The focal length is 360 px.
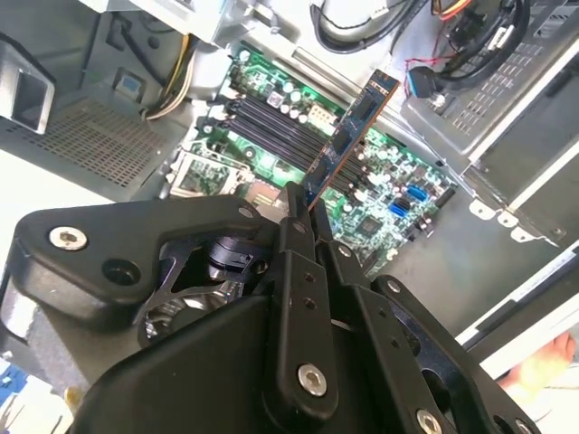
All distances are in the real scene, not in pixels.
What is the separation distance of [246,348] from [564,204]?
0.272 meters

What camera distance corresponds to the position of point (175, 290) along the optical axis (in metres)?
0.097

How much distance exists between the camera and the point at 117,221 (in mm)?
80

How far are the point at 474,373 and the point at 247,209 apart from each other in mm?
79

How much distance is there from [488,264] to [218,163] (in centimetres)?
24.4

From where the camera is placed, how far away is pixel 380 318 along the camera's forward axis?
88 mm

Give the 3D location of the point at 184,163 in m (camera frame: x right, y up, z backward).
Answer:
(-0.093, 0.048, -0.318)

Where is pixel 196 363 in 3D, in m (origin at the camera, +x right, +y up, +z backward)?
(-0.016, -0.026, -0.063)

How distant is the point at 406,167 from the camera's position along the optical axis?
1.138ft

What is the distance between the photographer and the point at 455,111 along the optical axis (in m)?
0.242

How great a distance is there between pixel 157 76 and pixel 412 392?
12.63 inches

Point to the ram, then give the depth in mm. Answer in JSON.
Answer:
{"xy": [355, 133], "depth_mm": 139}

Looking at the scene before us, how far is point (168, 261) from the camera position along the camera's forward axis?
0.090 metres

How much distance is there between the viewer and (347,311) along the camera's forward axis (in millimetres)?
95

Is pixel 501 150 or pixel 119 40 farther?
pixel 501 150

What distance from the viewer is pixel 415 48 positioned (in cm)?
30.3

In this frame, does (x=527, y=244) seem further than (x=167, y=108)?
No
